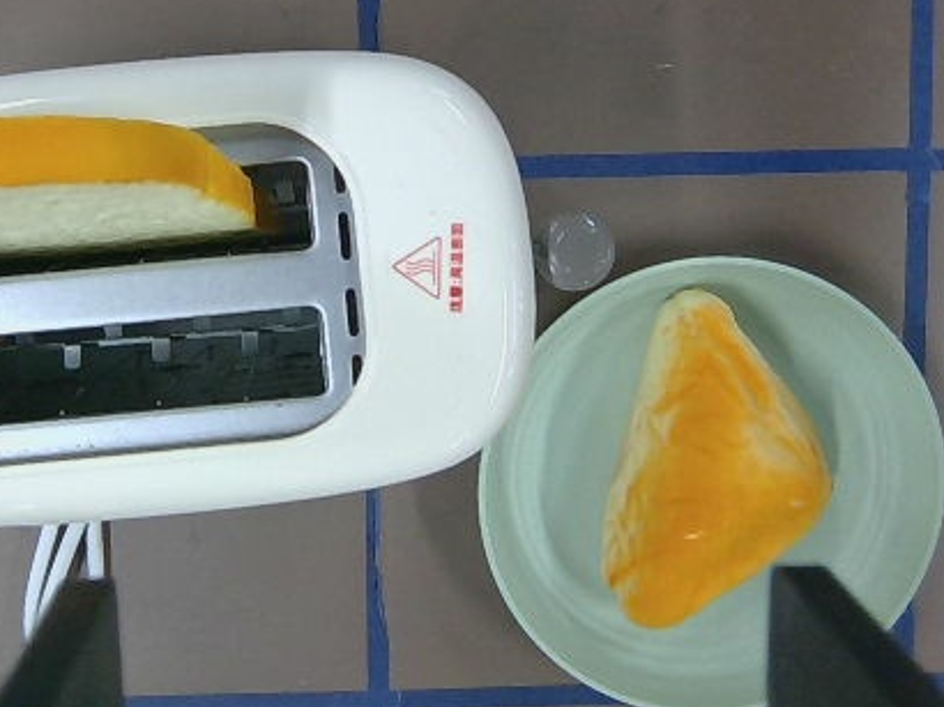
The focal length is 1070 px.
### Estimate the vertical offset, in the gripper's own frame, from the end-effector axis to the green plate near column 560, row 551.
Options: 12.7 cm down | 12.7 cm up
12.7 cm down

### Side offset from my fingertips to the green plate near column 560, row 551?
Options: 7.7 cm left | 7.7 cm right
7.7 cm right

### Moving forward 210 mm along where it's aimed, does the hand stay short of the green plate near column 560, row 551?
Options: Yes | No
Yes

